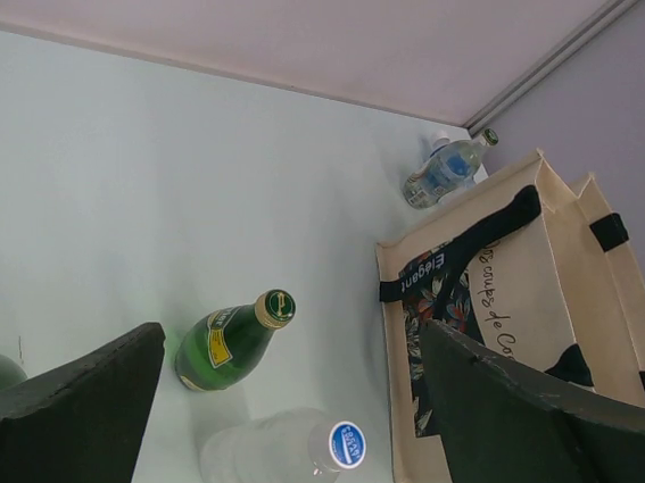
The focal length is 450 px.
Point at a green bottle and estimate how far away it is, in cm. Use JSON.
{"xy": [226, 343], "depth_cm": 36.7}
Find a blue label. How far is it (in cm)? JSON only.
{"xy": [348, 440], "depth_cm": 28.7}
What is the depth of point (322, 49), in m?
0.709
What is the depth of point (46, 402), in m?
0.082
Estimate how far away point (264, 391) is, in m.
0.491
